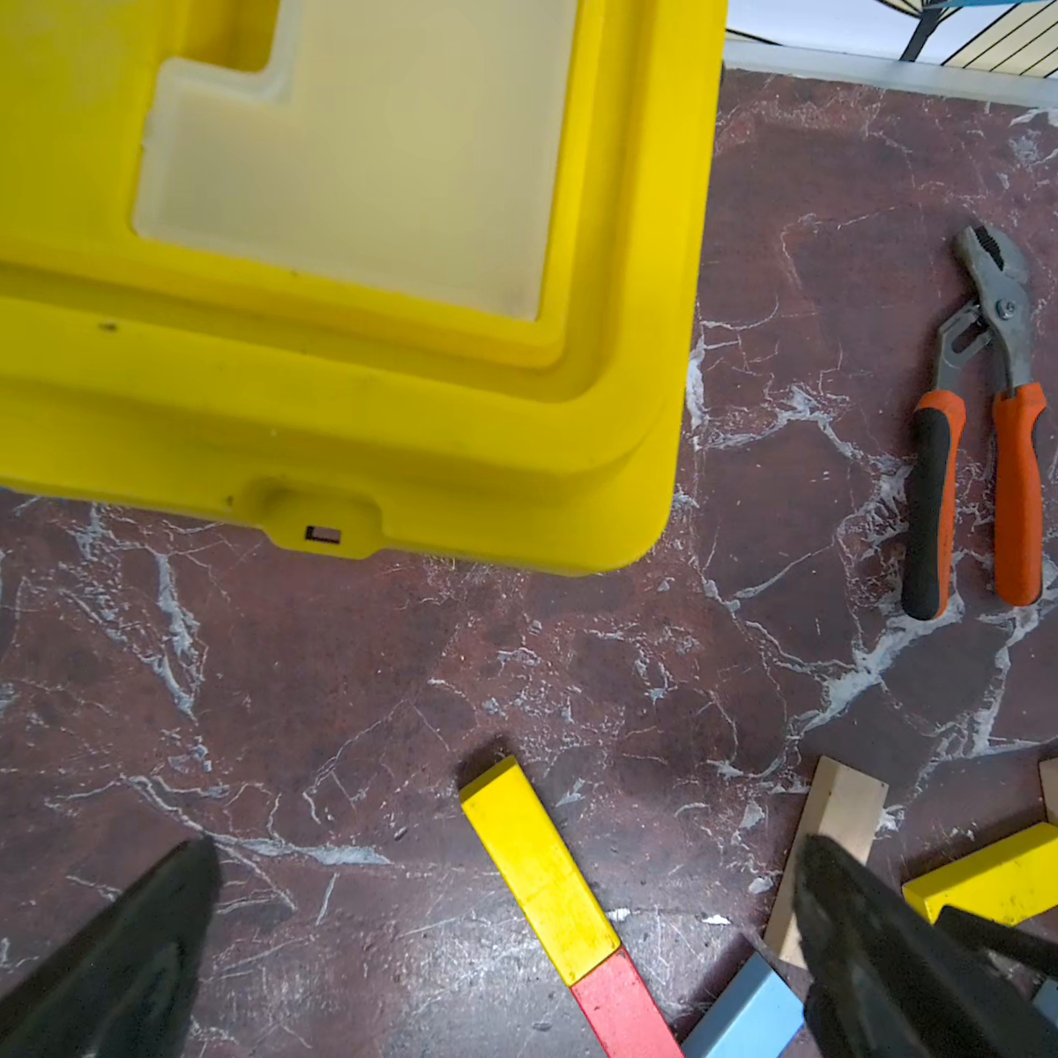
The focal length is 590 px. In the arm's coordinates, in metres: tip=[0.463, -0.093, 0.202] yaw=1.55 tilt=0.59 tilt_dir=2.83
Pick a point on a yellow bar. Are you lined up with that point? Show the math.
Yellow bar: at (501, 806)
Where the gripper would land: (428, 682)
Error right in the picture ≈ 0.032 m
Error up in the picture ≈ -0.048 m
Picture right, in the arm's axes = (cos(yaw), sin(yaw)) = (cos(1.55), sin(1.55)) = (0.021, 1.000)
Picture up, in the arm's axes = (-sin(yaw), cos(yaw)) = (-1.000, 0.021)
Move = error right × picture right + error up × picture up = 0.032 × (0.021, 1.000) + (-0.048) × (-1.000, 0.021) = (0.049, 0.031) m
New position = tip + move = (0.463, -0.093) + (0.049, 0.031) = (0.512, -0.062) m
Distance to move = √(0.049² + 0.031²) = 0.058 m
Lined up (within 0.02 m)? 0.058 ≥ 0.02, so no
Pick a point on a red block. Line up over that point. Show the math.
Red block: at (613, 997)
Where the gripper would land: (428, 682)
Error right in the picture ≈ 0.083 m
Error up in the picture ≈ -0.129 m
Picture right, in the arm's axes = (cos(yaw), sin(yaw)) = (cos(1.55), sin(1.55)) = (0.021, 1.000)
Picture up, in the arm's axes = (-sin(yaw), cos(yaw)) = (-1.000, 0.021)
Move = error right × picture right + error up × picture up = 0.083 × (0.021, 1.000) + (-0.129) × (-1.000, 0.021) = (0.131, 0.080) m
New position = tip + move = (0.463, -0.093) + (0.131, 0.080) = (0.594, -0.013) m
Distance to move = √(0.131² + 0.080²) = 0.153 m
Lined up before the move (within 0.02 m)? 0.153 ≥ 0.02, so no
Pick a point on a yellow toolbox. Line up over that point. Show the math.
Yellow toolbox: at (225, 277)
Where the gripper would land: (428, 682)
Error right in the picture ≈ -0.046 m
Error up in the picture ≈ 0.089 m
Picture right, in the arm's axes = (cos(yaw), sin(yaw)) = (cos(1.55), sin(1.55)) = (0.021, 1.000)
Picture up, in the arm's axes = (-sin(yaw), cos(yaw)) = (-1.000, 0.021)
Move = error right × picture right + error up × picture up = -0.046 × (0.021, 1.000) + 0.089 × (-1.000, 0.021) = (-0.090, -0.044) m
New position = tip + move = (0.463, -0.093) + (-0.090, -0.044) = (0.373, -0.137) m
Distance to move = √((-0.090)² + (-0.044)²) = 0.100 m
Lined up before the move (within 0.02 m)? 0.100 ≥ 0.02, so no
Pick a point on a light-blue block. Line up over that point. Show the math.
Light-blue block: at (754, 1019)
Where the gripper would land: (428, 682)
Error right in the picture ≈ 0.150 m
Error up in the picture ≈ -0.144 m
Picture right, in the arm's axes = (cos(yaw), sin(yaw)) = (cos(1.55), sin(1.55)) = (0.021, 1.000)
Picture up, in the arm's axes = (-sin(yaw), cos(yaw)) = (-1.000, 0.021)
Move = error right × picture right + error up × picture up = 0.150 × (0.021, 1.000) + (-0.144) × (-1.000, 0.021) = (0.147, 0.147) m
New position = tip + move = (0.463, -0.093) + (0.147, 0.147) = (0.610, 0.054) m
Distance to move = √(0.147² + 0.147²) = 0.208 m
Lined up before the move (within 0.02 m)? 0.208 ≥ 0.02, so no
